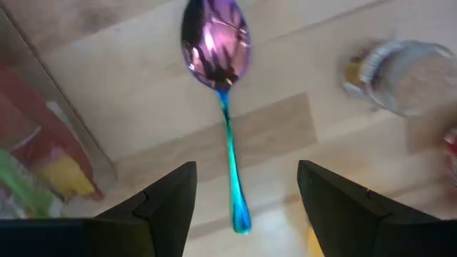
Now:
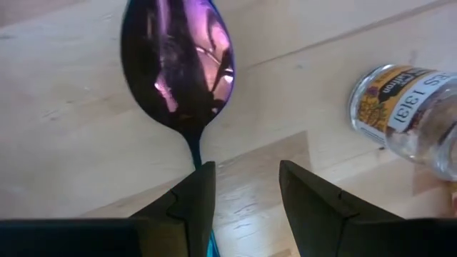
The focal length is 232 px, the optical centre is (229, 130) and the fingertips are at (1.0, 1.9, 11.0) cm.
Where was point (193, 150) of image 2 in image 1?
[223, 104]
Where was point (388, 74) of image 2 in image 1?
[367, 46]
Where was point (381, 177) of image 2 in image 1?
[375, 135]
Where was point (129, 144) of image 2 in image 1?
[181, 99]
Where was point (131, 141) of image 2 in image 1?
[183, 97]
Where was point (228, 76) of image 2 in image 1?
[245, 42]
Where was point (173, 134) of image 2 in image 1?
[210, 93]
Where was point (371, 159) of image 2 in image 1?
[364, 119]
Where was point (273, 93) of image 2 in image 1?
[280, 62]
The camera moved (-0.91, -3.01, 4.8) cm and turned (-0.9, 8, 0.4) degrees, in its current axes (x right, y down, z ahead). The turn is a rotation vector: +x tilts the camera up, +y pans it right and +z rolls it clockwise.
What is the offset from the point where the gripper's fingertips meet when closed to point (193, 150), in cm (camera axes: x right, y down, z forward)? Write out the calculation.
Match in image 1: (223, 104)
Lens distortion: small
Without the rotation = (223, 104) rotated by (0.9, -8, -0.4) degrees = (190, 100)
Shift in y = 100 − 150 = -50 px
Pixels from centre = 100 − 130 = -30 px
Depth = (focal length × move down − pixels from centre × move ahead) / shift = (232 × (-3.01) − (-30) × 4.8) / (-50) = (-698.32 − (-144)) / (-50) = -554.32 / (-50) = 11.1 cm
Right of the camera = (x − centre x) × depth / focal length = (193 − 229) × 11.1 / 232 = -1.7 cm
Down from the camera = (y − centre y) × depth / focal length = (150 − 130) × 11.1 / 232 = 1.0 cm
Offset = (right, down, depth) − fingertips = (-1.7, 1.0, 11.1) − (1.0, 1.9, 11.0) = (-2.7, -0.9, 0.1) cm
Between the fingers? maybe
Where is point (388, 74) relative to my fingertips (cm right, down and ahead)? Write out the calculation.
Match in image 1: (367, 46)
Lens distortion: small
Without the rotation = (367, 46) rotated by (0.9, -8, -0.4) degrees = (326, 47)
Shift in x = 326 − 388 = -62 px
Pixels from centre = 326 − 229 = 97 px
Depth = (focal length × move right − pixels from centre × move ahead) / shift = (232 × (-0.91) − 97 × 4.8) / (-62) = (-211.12 − 465.6) / (-62) = -676.72 / (-62) = 10.9 cm
Right of the camera = (x − centre x) × depth / focal length = (388 − 229) × 10.9 / 232 = 7.5 cm
Down from the camera = (y − centre y) × depth / focal length = (74 − 130) × 10.9 / 232 = -2.6 cm
Offset = (right, down, depth) − fingertips = (7.5, -2.6, 10.9) − (1.0, 1.9, 11.0) = (6.5, -4.5, -0.1) cm
Between the fingers? no
